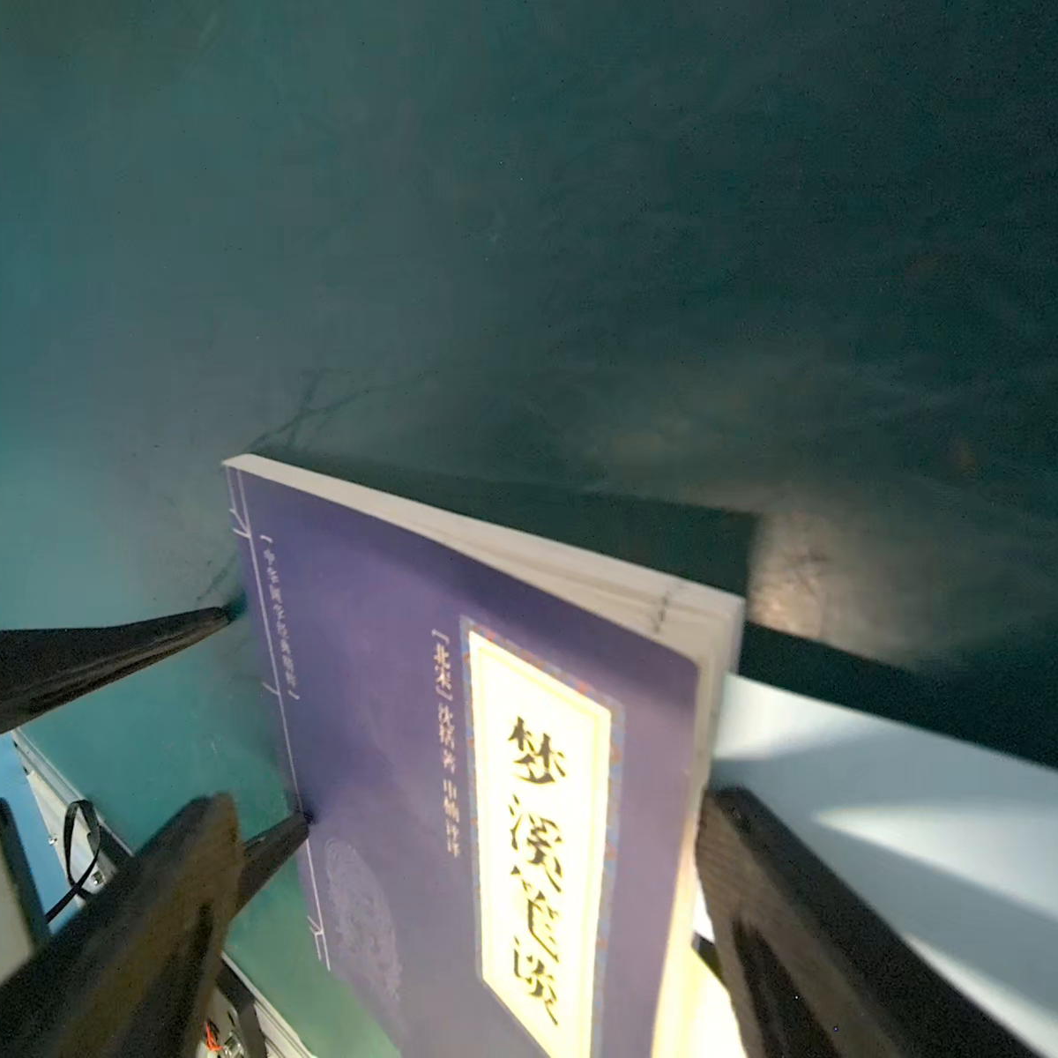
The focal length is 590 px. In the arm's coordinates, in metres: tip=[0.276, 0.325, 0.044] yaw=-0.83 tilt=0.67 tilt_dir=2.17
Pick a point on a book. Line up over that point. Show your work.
Book: pixel (491, 670)
Going straight down, the gripper lands at: (530, 759)
Gap right in the picture ≈ -0.009 m
Gap up in the picture ≈ 0.014 m
Picture right, in the arm's axes = (cos(yaw), sin(yaw)) = (cos(-0.83), sin(-0.83)) = (0.675, -0.738)
Picture up, in the arm's axes = (-sin(yaw), cos(yaw)) = (0.738, 0.675)
Move = gap right × picture right + gap up × picture up = -0.009 × (0.675, -0.738) + 0.014 × (0.738, 0.675) = (0.004, 0.016) m
Target = tip + move = (0.276, 0.325) + (0.004, 0.016) = (0.280, 0.341) m
Distance to move = √(0.004² + 0.016²) = 0.016 m
Already lined up (within 0.02 m)? 0.016 < 0.02, so yes
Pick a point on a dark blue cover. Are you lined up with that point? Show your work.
Dark blue cover: pixel (374, 585)
Going straight down, the gripper lands at: (530, 759)
Gap right in the picture ≈ -0.043 m
Gap up in the picture ≈ 0.019 m
Picture right, in the arm's axes = (cos(yaw), sin(yaw)) = (cos(-0.83), sin(-0.83)) = (0.675, -0.738)
Picture up, in the arm's axes = (-sin(yaw), cos(yaw)) = (0.738, 0.675)
Move = gap right × picture right + gap up × picture up = -0.043 × (0.675, -0.738) + 0.019 × (0.738, 0.675) = (-0.015, 0.045) m
Target = tip + move = (0.276, 0.325) + (-0.015, 0.045) = (0.261, 0.370) m
Distance to move = √((-0.015)² + 0.045²) = 0.047 m
Lined up (within 0.02 m)? 0.047 ≥ 0.02, so no
